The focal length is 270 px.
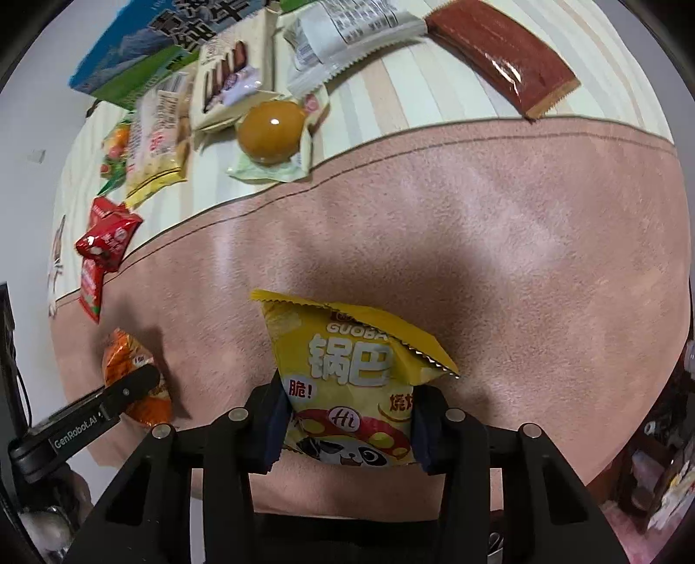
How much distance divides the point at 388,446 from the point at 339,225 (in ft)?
0.338

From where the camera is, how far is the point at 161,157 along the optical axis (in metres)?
0.168

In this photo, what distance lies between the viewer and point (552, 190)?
0.099 metres

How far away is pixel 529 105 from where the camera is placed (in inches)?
3.67

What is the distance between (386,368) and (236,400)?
0.447 ft

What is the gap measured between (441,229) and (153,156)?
24.2 centimetres

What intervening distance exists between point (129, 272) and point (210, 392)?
137mm

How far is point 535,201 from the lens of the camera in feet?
0.338

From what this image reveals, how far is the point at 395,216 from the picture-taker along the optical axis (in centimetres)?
12.4

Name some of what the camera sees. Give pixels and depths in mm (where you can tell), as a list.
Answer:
- blue-green carton (143, 52)
- wrapped egg (272, 132)
- yellow packet (352, 382): 82 mm
- dark red bar (499, 47)

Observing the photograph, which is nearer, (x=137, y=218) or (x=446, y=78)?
(x=446, y=78)

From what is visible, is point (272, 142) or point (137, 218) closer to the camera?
point (272, 142)

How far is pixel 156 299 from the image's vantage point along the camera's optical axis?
0.575 ft

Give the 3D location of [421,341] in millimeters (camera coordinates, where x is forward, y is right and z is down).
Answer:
(90, 26, 17)

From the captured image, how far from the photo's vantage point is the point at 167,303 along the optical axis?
0.564 feet

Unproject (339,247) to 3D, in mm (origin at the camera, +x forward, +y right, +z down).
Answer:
(133, -4, -23)

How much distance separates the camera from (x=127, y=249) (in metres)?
0.190

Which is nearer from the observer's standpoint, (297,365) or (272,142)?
(297,365)
